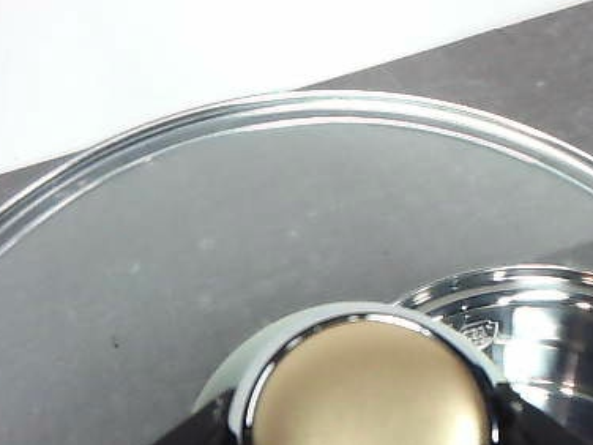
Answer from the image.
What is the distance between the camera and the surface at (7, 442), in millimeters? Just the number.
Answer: 536
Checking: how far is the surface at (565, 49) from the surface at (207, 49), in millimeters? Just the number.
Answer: 406
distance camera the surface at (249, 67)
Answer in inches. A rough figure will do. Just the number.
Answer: 32
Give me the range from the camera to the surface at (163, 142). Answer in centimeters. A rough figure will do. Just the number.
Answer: 19
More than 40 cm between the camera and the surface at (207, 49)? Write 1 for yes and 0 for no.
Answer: 1
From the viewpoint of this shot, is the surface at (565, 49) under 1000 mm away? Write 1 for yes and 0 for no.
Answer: 1
